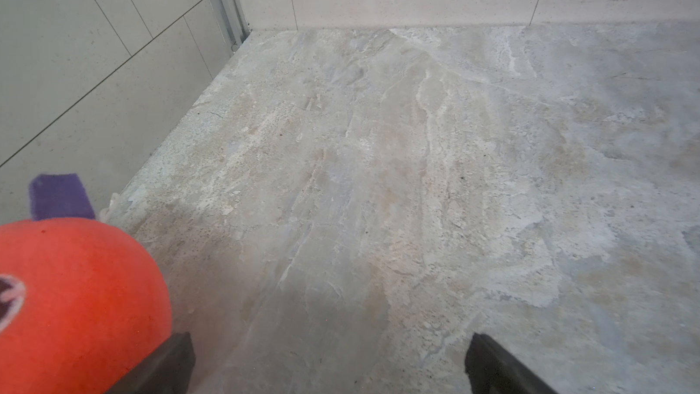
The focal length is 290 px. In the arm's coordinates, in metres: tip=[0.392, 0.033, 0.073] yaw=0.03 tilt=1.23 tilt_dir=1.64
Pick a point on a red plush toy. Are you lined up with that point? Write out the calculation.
Red plush toy: pixel (37, 309)
Going straight down, the gripper lands at: (347, 383)
Error right in the picture ≈ -0.089 m
Error up in the picture ≈ 0.006 m
Picture right, in the arm's axes = (cos(yaw), sin(yaw)) = (cos(0.03), sin(0.03)) = (1.000, 0.030)
Picture up, in the arm's axes = (-sin(yaw), cos(yaw)) = (-0.030, 1.000)
Move = error right * picture right + error up * picture up = -0.089 * (1.000, 0.030) + 0.006 * (-0.030, 1.000) = (-0.089, 0.003) m
Target = tip + move = (0.392, 0.033) + (-0.089, 0.003) = (0.303, 0.036) m
Distance to move = sqrt((-0.089)^2 + 0.003^2) = 0.089 m
Lined up (within 0.02 m)? 0.089 >= 0.02, so no
